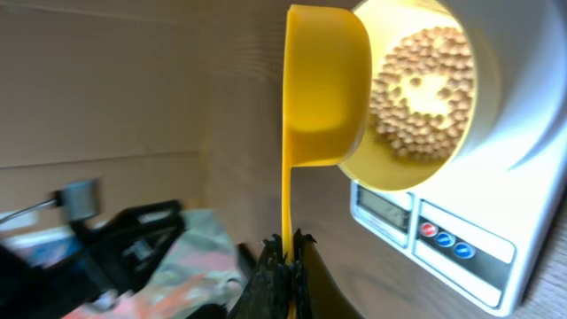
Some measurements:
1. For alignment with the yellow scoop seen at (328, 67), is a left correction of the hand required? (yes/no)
no
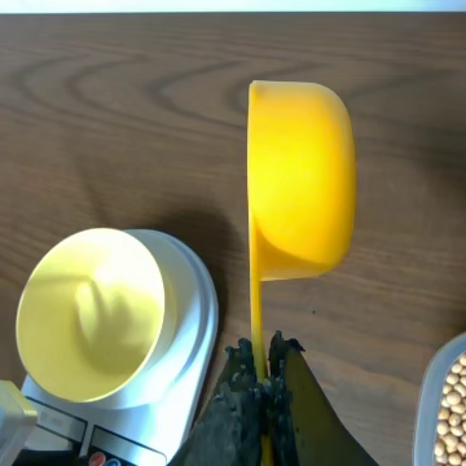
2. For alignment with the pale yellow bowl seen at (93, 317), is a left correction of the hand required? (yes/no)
yes
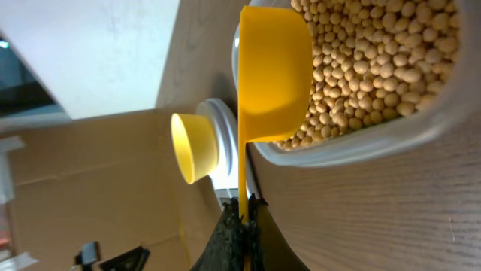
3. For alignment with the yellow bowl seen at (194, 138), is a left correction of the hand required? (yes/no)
yes
